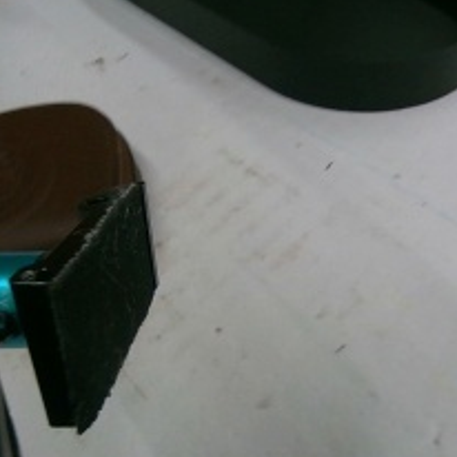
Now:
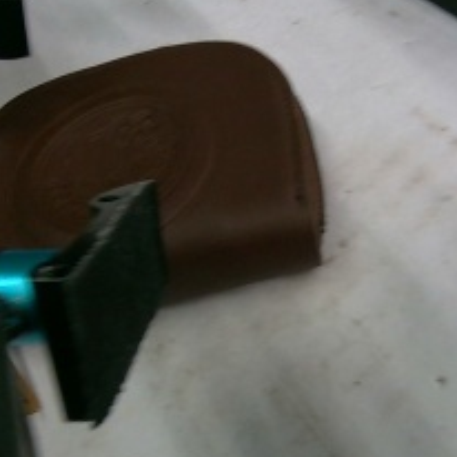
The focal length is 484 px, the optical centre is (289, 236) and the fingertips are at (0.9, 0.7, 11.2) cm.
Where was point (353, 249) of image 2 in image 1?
[167, 249]
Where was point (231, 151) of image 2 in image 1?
[66, 180]
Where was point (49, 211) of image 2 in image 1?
out of view
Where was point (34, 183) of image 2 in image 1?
out of view
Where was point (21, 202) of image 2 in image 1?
out of view
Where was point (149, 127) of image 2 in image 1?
[6, 164]
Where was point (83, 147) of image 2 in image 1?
out of view
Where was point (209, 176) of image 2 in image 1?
[47, 197]
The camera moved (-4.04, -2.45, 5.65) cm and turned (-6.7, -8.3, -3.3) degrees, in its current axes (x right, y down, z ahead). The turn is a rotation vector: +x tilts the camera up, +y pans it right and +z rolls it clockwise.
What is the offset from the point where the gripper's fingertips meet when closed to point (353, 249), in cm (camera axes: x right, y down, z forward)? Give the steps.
In image 1: (167, 249)
Lens distortion: small
With the camera's turn undone = (167, 249) rotated by (6.7, 8.3, 3.3) degrees = (240, 188)
Shift in x = 240 - 353 = -113 px
Pixels from centre = 240 - 289 = -49 px
Depth = (focal length * move right - pixels from centre * move ahead) / shift = (484 * (-4.04) - (-49) * 5.65) / (-113) = (-1955.36 - (-276.85)) / (-113) = -1678.51 / (-113) = 14.9 cm
Right of the camera = (x - centre x) * depth / focal length = (353 - 289) * 14.9 / 484 = 2.0 cm
Down from the camera = (y - centre y) * depth / focal length = (249 - 236) * 14.9 / 484 = 0.4 cm
Offset = (right, down, depth) - fingertips = (2.0, 0.4, 14.9) - (0.9, 0.7, 11.2) = (1.1, -0.3, 3.7) cm
Would the fingertips close on that exact spot? no
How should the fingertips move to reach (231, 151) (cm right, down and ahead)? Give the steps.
In image 1: (66, 180)
Lens distortion: small
With the camera's turn undone = (66, 180) rotated by (6.7, 8.3, 3.3) degrees = (147, 116)
Shift in x = 147 - 231 = -84 px
Pixels from centre = 147 - 289 = -142 px
Depth = (focal length * move right - pixels from centre * move ahead) / shift = (484 * (-4.04) - (-142) * 5.65) / (-84) = (-1955.36 - (-802.3)) / (-84) = -1153.06 / (-84) = 13.7 cm
Right of the camera = (x - centre x) * depth / focal length = (231 - 289) * 13.7 / 484 = -1.6 cm
Down from the camera = (y - centre y) * depth / focal length = (151 - 236) * 13.7 / 484 = -2.4 cm
Offset = (right, down, depth) - fingertips = (-1.6, -2.4, 13.7) - (0.9, 0.7, 11.2) = (-2.5, -3.1, 2.5) cm
Would the fingertips close on that exact spot? no
